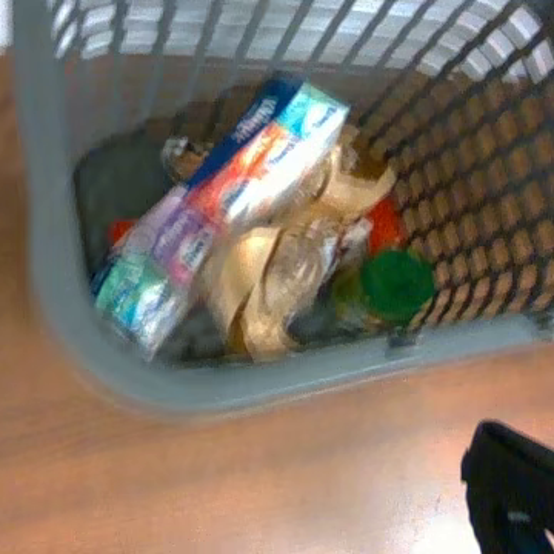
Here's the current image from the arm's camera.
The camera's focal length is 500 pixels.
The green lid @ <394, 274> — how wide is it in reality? Approximately 63 millimeters
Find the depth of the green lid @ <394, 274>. Approximately 468 millimeters
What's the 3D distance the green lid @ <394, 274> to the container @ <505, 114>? Approximately 170 millimeters
